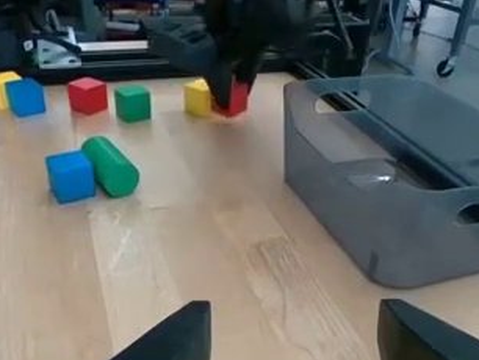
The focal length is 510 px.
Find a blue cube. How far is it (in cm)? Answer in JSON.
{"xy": [68, 166], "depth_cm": 39.9}
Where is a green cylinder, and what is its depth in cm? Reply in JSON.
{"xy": [116, 174], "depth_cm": 40.8}
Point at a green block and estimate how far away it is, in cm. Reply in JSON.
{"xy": [130, 96], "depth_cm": 53.6}
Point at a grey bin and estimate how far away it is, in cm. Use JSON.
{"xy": [381, 162], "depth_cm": 49.6}
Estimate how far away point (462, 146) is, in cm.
43.2
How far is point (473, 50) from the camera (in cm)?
410.1
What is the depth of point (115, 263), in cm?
35.1
